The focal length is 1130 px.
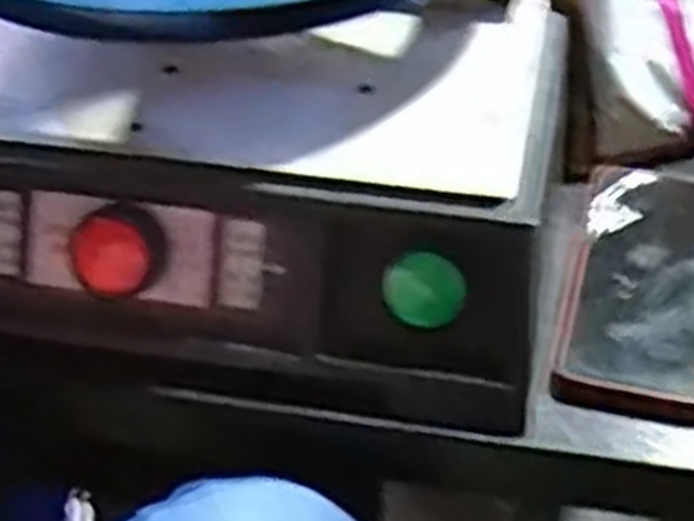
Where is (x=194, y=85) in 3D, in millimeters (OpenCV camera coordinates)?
(-78, -90, 578)

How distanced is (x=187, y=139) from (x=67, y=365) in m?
0.122

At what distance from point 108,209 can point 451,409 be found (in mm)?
182

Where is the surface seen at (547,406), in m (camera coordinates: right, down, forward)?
(0.090, 0.065, 0.514)

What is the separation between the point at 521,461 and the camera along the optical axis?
51.2 centimetres

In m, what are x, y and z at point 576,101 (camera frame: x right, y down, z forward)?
(0.130, -0.090, 0.636)

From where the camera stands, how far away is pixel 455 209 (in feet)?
1.613

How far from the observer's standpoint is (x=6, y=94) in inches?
21.91

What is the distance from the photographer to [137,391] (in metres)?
0.533

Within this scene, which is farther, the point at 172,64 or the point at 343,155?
the point at 172,64

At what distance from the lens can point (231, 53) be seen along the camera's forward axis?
0.573 metres

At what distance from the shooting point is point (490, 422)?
0.509 metres

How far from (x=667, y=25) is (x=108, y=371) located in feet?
1.165

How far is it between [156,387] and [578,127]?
28.1cm

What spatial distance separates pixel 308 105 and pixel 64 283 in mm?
145

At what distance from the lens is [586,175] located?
2.047 ft

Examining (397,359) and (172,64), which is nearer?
(397,359)

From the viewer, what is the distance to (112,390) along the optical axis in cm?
53.8

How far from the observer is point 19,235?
0.544 metres

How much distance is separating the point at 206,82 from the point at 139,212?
0.091m

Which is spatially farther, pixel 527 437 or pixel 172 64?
pixel 172 64
